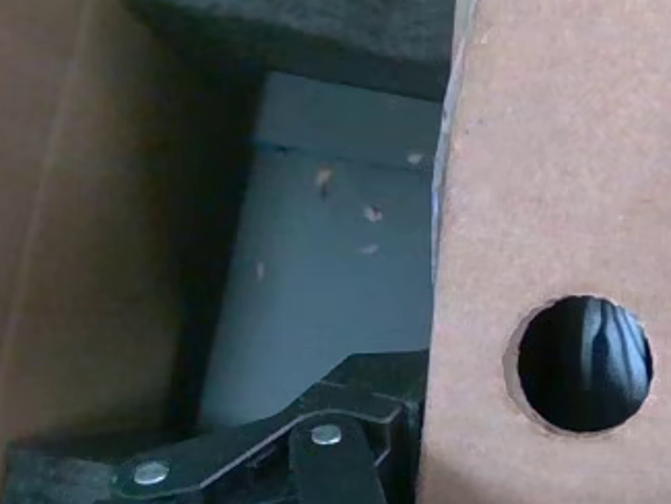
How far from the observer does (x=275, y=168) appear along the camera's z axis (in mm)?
535

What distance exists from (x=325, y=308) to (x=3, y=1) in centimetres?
22.4

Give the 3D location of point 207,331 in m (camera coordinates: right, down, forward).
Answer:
(-0.076, 0.050, 0.588)

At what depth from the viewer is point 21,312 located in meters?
0.44

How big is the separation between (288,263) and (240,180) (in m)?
0.06

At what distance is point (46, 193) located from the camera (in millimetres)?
441

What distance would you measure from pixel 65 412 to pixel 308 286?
0.14 metres

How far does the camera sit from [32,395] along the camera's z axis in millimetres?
455

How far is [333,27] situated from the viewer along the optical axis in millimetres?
429

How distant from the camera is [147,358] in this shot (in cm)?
54.9

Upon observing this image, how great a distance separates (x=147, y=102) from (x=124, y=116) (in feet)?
0.07

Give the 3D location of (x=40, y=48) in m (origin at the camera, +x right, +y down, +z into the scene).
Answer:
(-0.121, -0.085, 0.418)

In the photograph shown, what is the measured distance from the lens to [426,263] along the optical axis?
51.6 cm

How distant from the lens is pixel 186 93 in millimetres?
547

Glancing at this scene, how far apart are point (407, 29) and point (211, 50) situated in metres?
0.12

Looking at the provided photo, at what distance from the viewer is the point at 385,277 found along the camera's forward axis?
520mm

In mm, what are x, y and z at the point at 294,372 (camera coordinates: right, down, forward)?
(-21, 69, 527)
